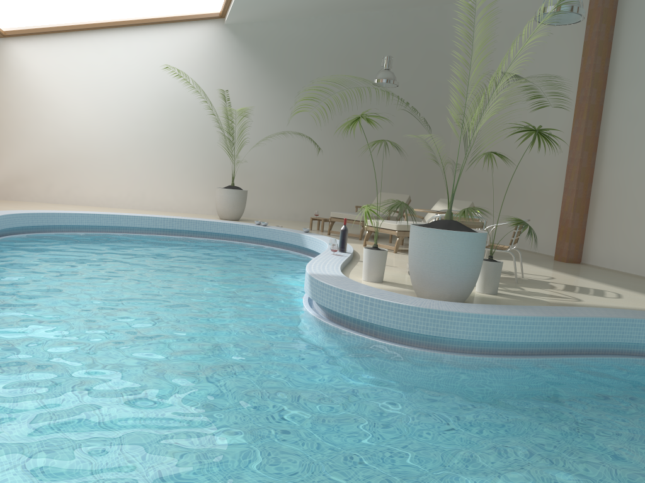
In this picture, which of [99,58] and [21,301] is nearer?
[21,301]

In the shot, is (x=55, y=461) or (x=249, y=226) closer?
(x=55, y=461)

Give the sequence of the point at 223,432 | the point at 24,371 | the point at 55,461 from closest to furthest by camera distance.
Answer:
the point at 55,461 < the point at 223,432 < the point at 24,371

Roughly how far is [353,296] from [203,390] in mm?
1753

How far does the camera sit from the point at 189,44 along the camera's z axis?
39.1 ft

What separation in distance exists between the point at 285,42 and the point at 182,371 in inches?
413

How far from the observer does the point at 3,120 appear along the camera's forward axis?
1115cm

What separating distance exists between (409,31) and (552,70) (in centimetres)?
404

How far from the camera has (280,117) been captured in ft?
41.4

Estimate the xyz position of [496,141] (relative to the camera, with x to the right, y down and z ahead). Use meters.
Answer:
(3.71, -2.14, 11.89)

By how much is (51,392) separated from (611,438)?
2.91 metres

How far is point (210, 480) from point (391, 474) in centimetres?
75

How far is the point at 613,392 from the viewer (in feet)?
12.1

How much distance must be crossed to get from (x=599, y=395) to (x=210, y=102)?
1037 cm

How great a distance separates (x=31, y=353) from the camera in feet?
11.1

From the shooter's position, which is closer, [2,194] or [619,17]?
[619,17]

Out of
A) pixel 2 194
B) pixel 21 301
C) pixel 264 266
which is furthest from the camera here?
pixel 2 194

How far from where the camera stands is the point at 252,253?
878 centimetres

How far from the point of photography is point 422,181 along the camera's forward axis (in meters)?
13.7

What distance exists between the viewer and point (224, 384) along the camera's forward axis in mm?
3176

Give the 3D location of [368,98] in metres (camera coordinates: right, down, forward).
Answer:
(1.07, -3.36, 13.11)

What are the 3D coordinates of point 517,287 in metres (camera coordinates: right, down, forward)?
(2.13, 0.50, 6.12)

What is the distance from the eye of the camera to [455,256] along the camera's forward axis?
180 inches
